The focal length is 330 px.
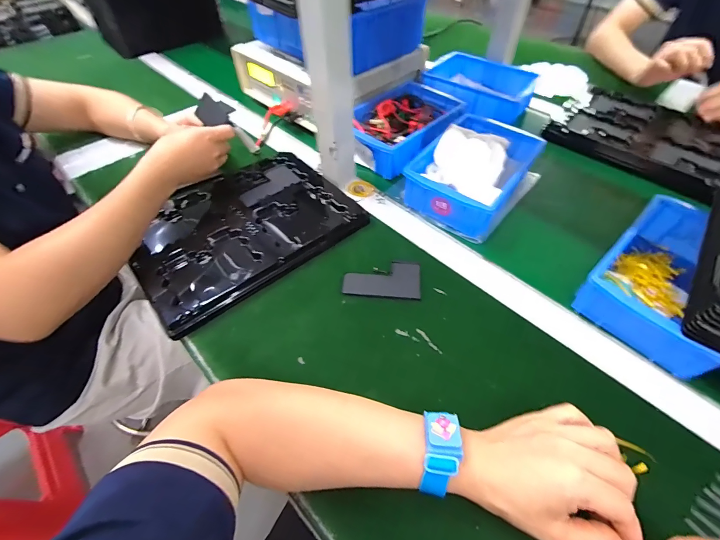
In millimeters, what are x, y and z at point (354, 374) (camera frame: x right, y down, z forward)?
(-6, 110, 352)

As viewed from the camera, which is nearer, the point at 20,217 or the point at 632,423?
the point at 632,423

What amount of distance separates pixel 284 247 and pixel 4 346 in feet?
1.419

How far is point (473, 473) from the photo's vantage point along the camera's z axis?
25.8 cm

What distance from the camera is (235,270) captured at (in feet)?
1.374

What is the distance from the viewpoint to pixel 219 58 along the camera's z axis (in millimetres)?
1021

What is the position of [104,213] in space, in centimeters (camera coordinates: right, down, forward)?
(-29.8, -6.7, 39.0)

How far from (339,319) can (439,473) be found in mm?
187

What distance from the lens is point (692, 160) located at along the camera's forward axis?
52.0cm

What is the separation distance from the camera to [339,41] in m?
0.378

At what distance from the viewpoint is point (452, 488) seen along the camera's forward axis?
258 millimetres

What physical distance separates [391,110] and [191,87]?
0.482 metres

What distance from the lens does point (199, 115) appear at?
1.547ft

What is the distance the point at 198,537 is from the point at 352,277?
0.922 feet

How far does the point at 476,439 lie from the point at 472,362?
96 millimetres

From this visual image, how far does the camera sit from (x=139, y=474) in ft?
0.656

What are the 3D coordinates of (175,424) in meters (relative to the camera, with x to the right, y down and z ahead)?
(-0.144, 0.120, 0.259)

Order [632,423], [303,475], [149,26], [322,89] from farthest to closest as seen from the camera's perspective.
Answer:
1. [149,26]
2. [322,89]
3. [632,423]
4. [303,475]

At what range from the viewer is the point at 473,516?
0.905ft

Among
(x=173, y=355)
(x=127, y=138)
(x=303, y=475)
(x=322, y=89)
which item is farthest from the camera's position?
(x=173, y=355)

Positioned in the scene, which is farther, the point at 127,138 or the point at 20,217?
the point at 127,138

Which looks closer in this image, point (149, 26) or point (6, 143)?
point (6, 143)

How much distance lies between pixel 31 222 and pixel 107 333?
20.5 centimetres
